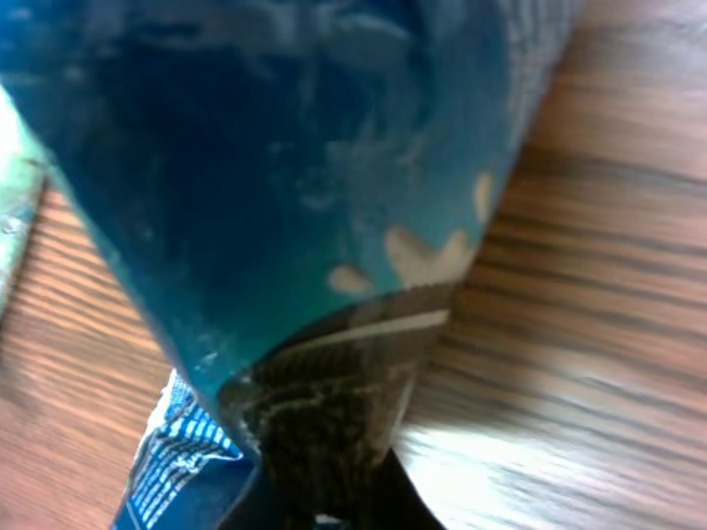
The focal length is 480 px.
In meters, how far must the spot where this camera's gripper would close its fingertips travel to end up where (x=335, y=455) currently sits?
0.023

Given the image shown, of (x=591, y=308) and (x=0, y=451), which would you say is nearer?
(x=591, y=308)

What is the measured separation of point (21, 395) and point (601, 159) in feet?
0.544

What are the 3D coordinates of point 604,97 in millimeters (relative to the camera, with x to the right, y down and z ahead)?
(37, -25, 72)

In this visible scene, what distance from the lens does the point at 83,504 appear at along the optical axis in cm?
15.0

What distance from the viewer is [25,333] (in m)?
0.131

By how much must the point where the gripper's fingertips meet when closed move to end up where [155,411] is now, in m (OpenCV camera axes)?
(-0.046, 0.003, 0.025)

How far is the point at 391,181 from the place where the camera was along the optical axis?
0.211ft

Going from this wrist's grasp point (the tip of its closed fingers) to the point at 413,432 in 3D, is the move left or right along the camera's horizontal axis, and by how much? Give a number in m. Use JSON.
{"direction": "right", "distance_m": 0.018}

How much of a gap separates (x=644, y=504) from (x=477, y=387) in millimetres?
37

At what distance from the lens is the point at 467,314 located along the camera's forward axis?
0.091 metres

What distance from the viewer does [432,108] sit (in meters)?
0.064

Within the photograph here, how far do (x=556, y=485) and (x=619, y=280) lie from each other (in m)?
0.045

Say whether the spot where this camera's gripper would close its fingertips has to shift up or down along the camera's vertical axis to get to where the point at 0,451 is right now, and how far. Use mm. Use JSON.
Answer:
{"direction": "down", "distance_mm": 29}

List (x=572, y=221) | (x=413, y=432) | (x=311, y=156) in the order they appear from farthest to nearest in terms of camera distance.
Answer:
1. (x=413, y=432)
2. (x=572, y=221)
3. (x=311, y=156)

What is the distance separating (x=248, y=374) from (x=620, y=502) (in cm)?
7.8

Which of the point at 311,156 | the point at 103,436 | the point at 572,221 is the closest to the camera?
the point at 311,156

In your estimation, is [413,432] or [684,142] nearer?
[684,142]

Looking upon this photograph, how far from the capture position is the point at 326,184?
61 mm

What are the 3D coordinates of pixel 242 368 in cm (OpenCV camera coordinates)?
(-1.6, 1.5, 6.8)

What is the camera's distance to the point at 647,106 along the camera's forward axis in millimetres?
71

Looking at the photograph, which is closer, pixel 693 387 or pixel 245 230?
pixel 245 230

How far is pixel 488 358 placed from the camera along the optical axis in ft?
0.302

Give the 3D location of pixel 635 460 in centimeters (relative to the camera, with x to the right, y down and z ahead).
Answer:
(5.2, 3.6, 9.0)

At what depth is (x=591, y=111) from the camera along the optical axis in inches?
2.89
